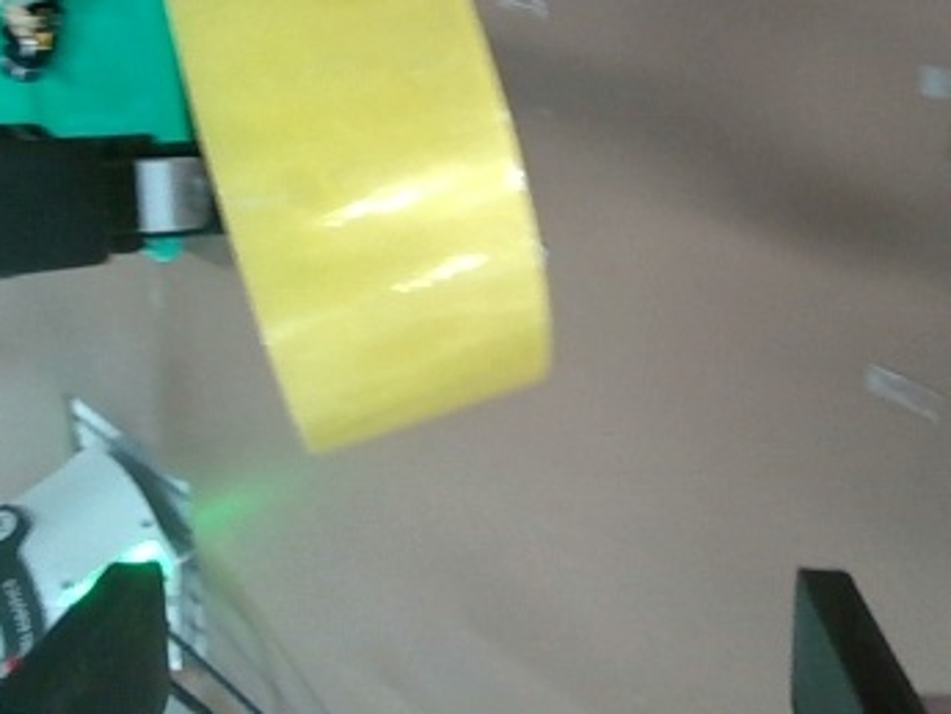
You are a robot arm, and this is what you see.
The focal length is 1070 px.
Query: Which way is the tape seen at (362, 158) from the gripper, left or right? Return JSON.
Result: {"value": "left"}
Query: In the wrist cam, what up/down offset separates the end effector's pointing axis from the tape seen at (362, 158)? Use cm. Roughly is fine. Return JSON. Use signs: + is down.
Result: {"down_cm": -6}
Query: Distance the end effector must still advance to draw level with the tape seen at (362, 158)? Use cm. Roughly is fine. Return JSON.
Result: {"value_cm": 6}
